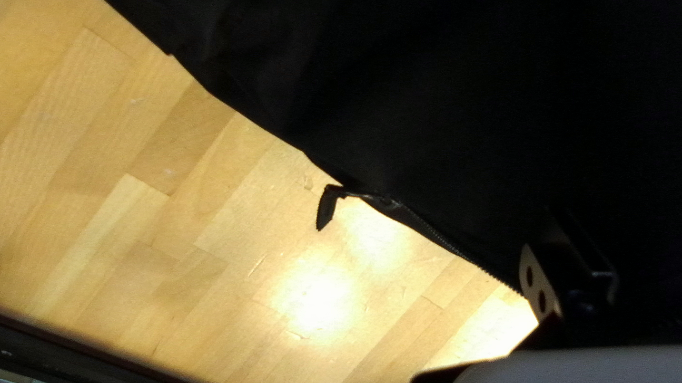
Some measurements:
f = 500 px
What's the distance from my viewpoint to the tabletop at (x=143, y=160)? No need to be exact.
0.30 meters
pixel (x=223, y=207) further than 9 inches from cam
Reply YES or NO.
YES
